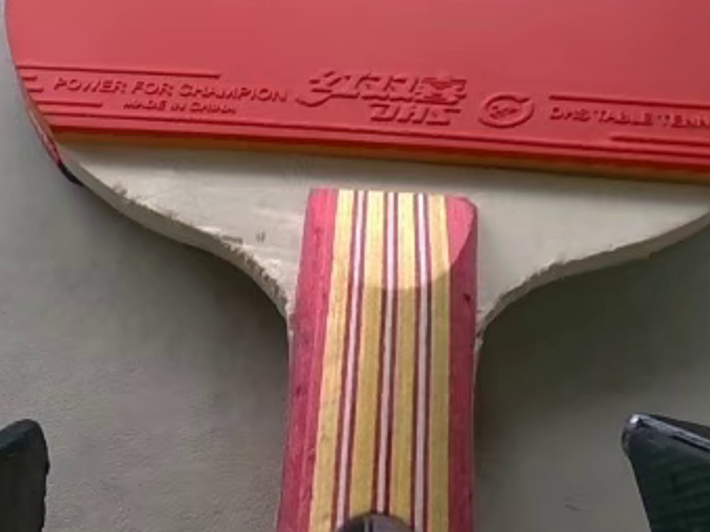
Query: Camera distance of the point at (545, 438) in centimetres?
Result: It's about 13.4 centimetres away.
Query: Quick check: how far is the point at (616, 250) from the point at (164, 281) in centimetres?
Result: Straight line: 7.4 centimetres.
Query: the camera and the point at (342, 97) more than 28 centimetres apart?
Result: no
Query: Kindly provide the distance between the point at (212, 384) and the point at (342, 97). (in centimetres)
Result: It's about 5.4 centimetres.
